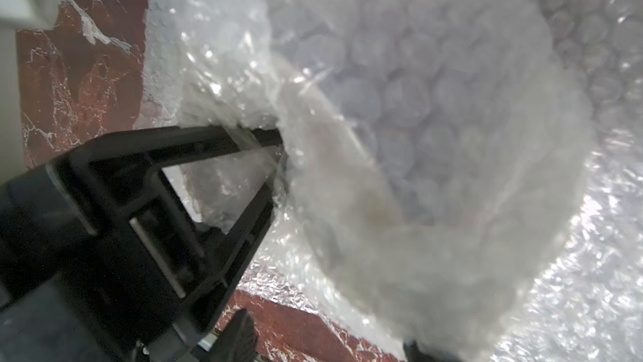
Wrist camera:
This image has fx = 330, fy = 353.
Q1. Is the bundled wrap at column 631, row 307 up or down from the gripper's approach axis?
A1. Down

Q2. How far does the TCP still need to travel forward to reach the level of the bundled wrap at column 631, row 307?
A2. 1.6in

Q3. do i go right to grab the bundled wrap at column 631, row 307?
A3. Yes

